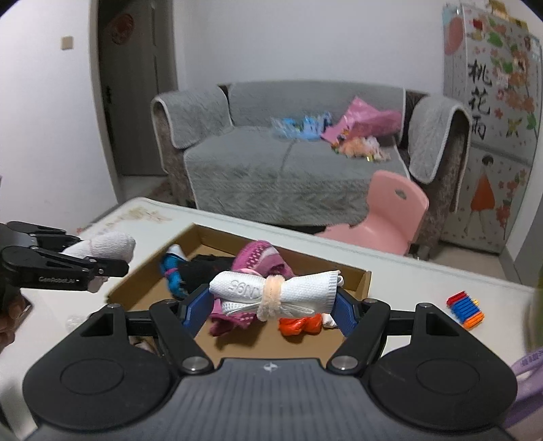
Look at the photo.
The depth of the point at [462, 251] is 109.2 cm.
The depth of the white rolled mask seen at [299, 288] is 12.4 cm.
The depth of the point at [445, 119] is 68.3 cm.
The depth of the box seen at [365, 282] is 31.5 cm.
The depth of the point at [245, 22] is 133.3 cm.
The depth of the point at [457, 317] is 29.4 cm.
